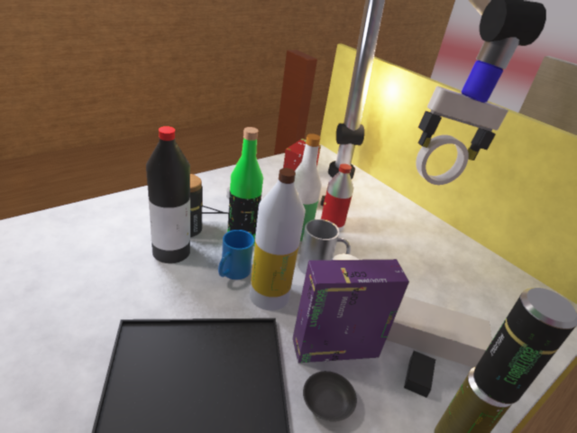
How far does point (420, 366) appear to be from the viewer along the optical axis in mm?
790

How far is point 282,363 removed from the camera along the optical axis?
787mm

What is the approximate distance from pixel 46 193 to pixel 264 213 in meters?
2.214

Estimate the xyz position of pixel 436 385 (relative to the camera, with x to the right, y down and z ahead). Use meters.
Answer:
(0.279, 0.318, 0.792)

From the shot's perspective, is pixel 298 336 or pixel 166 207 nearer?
pixel 298 336

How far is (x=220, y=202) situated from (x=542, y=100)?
172.0cm

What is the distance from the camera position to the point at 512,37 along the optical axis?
2.267 feet

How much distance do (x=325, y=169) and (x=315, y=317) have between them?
2.633 ft

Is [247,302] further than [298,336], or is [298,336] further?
[247,302]

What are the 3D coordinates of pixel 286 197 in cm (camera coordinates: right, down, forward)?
(-0.4, -3.5, 75.4)

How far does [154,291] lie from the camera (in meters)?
0.892

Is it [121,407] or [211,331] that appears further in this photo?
[211,331]

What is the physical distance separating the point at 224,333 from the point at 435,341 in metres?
0.414

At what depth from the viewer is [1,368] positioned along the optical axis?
70.8 cm

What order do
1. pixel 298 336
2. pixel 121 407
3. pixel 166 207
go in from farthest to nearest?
pixel 166 207 > pixel 298 336 > pixel 121 407

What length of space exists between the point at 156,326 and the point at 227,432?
25.4 centimetres

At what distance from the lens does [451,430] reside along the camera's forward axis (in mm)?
525

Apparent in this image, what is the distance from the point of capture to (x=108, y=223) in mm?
1058

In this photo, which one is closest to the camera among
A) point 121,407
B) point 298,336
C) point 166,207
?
point 121,407

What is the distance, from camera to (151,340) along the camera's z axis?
2.586 feet

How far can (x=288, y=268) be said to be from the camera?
2.743 ft

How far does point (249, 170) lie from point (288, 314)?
1.057 feet

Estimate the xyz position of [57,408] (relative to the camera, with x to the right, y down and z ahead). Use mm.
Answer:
(-366, 303, 667)
